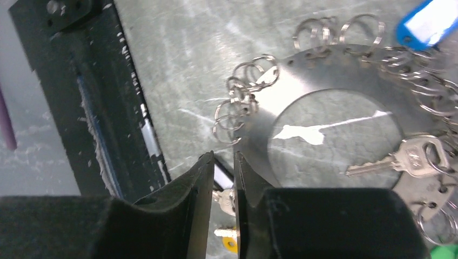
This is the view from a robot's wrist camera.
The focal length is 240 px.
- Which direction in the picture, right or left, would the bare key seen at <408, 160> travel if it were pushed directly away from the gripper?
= right
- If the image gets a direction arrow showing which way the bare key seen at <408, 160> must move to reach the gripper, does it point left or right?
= left
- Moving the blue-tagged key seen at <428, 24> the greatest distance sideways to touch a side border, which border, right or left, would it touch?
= left
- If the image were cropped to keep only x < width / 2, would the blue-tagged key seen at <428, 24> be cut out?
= yes
